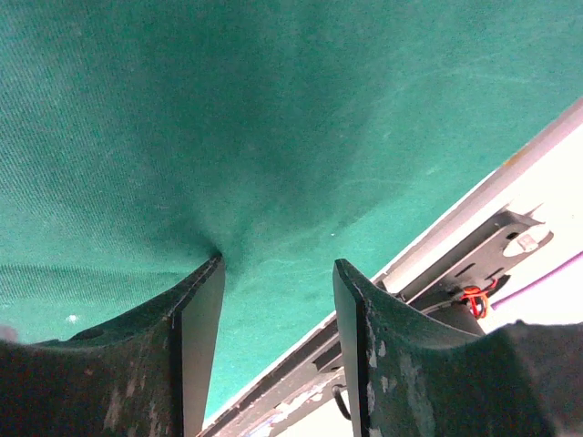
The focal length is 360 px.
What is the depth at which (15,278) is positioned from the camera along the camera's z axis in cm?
11.9

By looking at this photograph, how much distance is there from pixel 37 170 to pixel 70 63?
0.107ft

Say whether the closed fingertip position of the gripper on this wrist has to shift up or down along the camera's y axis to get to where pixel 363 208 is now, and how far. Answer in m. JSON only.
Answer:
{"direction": "up", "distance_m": 0.025}

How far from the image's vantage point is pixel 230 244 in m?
0.143

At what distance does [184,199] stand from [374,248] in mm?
104

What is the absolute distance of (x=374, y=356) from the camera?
0.075 metres

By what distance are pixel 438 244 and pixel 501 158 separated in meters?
0.074

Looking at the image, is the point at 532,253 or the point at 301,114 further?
the point at 532,253

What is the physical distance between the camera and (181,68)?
0.282ft

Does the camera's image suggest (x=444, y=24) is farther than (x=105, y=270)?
No

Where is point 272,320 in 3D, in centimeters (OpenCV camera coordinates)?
(-1.3, 5.9, 21.0)

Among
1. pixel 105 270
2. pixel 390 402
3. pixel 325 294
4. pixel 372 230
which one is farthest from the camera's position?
pixel 325 294

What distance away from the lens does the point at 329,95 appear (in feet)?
0.347

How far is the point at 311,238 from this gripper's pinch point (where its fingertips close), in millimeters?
20

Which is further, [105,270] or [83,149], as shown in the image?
[105,270]

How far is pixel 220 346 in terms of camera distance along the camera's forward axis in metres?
0.215

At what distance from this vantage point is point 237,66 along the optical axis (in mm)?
90

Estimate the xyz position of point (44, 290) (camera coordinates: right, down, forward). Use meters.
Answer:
(-0.091, 0.025, 0.128)

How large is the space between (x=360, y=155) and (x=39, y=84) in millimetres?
95

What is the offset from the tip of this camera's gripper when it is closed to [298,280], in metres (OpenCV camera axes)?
(0.008, 0.011, 0.034)

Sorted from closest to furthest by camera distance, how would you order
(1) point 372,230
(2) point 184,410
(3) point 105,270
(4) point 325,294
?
(2) point 184,410 → (3) point 105,270 → (1) point 372,230 → (4) point 325,294

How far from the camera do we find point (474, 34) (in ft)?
0.346

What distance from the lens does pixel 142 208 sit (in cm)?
11.4

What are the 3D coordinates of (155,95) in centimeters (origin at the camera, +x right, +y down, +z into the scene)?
(-3.5, -3.2, 8.9)

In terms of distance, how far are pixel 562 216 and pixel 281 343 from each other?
0.676ft

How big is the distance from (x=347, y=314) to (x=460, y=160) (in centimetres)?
8.6

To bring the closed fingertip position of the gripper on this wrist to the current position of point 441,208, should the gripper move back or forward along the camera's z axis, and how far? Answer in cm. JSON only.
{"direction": "forward", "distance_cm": 2.6}
